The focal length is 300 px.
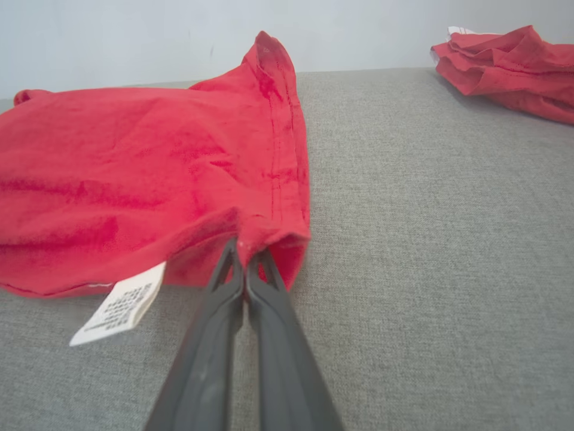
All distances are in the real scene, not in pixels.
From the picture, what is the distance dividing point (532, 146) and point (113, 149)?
30.9 cm

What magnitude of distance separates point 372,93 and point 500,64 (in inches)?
4.13

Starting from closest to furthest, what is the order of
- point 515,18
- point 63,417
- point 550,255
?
point 63,417 < point 550,255 < point 515,18

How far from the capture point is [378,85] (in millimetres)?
337

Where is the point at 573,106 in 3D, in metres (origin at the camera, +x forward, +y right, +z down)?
(0.265, 0.241, -0.092)

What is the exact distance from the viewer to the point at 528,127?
0.860 ft

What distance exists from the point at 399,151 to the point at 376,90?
0.126 metres

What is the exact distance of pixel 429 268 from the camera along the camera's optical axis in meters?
0.158

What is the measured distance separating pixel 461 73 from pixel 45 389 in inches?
15.83

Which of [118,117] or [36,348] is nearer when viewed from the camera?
[36,348]

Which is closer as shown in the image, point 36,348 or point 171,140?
point 36,348

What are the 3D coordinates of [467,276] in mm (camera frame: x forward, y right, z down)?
(154, 91, 31)

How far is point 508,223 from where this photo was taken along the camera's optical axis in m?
0.179

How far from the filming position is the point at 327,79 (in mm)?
361

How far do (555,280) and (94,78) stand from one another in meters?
0.738

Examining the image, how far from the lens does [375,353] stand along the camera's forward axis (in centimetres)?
12.9

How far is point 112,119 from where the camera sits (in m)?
0.201

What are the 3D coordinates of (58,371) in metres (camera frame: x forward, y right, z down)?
(0.124, -0.110, 0.075)

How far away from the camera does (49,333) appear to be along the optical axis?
135mm

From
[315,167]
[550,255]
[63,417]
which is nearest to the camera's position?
[63,417]

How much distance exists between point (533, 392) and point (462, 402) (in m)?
0.030

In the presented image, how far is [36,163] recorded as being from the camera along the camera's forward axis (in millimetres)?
172
